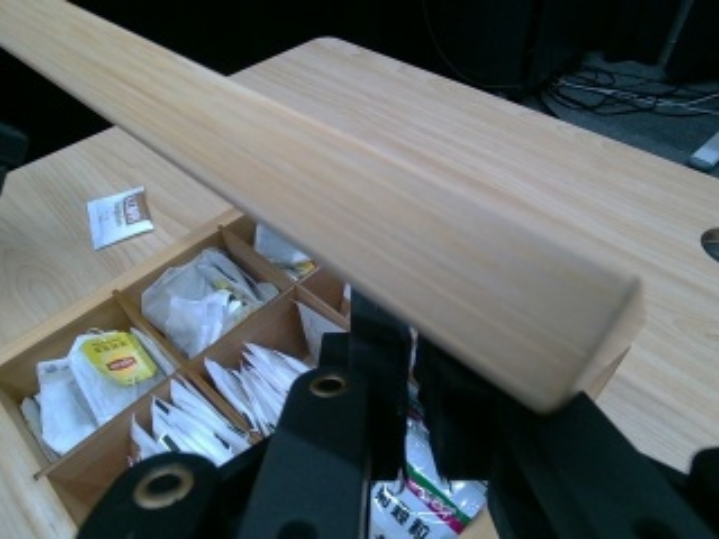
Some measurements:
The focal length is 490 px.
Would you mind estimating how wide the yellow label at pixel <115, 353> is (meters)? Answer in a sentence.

The true width of the yellow label at pixel <115, 353> is 0.024 metres.

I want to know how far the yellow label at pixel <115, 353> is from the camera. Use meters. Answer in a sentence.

Relative to the camera, the yellow label at pixel <115, 353> sits at a depth of 0.247 metres.

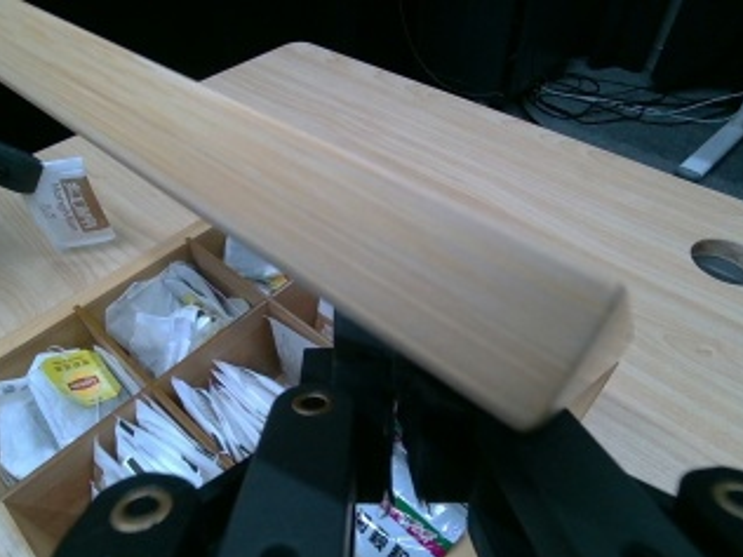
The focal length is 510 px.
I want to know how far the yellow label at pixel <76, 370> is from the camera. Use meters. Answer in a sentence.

Relative to the camera, the yellow label at pixel <76, 370> sits at a depth of 0.246 metres.

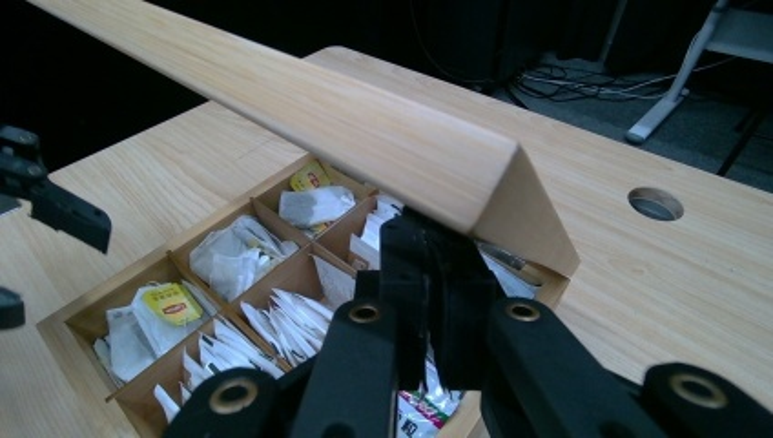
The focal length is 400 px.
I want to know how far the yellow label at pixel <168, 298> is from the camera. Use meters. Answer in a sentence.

Relative to the camera, the yellow label at pixel <168, 298> sits at a depth of 0.254 metres.

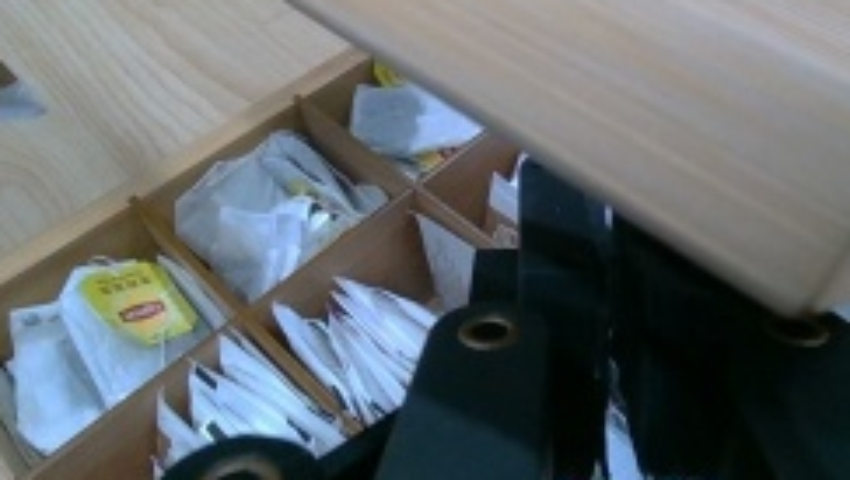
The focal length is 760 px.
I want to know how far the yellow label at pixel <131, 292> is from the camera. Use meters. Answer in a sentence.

Relative to the camera, the yellow label at pixel <131, 292> sits at a depth of 0.248 metres.

